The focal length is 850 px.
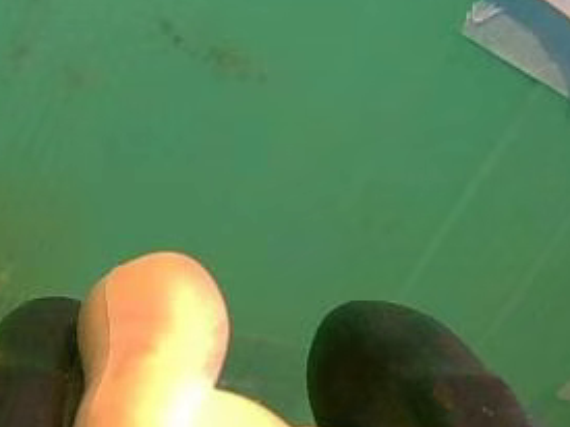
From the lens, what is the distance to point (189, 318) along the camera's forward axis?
74 mm

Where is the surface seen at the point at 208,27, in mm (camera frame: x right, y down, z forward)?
(-16, -39, 179)

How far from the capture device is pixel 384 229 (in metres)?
0.241

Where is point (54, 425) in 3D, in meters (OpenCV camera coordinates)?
(-0.018, 0.017, 0.065)

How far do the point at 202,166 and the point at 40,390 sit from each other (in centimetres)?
13.0

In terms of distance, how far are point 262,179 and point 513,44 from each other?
7.6cm

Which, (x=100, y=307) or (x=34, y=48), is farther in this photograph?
(x=34, y=48)

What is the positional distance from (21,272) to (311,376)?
0.339 ft

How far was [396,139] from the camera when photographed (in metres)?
0.226

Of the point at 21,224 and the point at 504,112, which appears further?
the point at 504,112

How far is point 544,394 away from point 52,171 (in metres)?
0.237

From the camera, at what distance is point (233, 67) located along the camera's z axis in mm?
187

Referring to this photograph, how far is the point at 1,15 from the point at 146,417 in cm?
11.1

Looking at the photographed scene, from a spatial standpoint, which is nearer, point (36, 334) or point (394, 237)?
point (36, 334)

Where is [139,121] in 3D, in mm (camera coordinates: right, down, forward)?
(-31, -20, 181)

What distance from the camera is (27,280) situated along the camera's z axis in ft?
0.603

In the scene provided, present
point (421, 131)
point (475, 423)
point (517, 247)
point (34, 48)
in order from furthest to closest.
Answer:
point (517, 247)
point (421, 131)
point (34, 48)
point (475, 423)

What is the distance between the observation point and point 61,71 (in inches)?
6.49

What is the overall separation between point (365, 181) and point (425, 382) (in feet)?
0.503

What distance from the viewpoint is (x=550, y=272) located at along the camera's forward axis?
11.76 inches

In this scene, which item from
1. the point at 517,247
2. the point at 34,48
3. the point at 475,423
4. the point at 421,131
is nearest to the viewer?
the point at 475,423

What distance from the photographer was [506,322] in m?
0.300

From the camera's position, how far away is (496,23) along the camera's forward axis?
22.4 cm
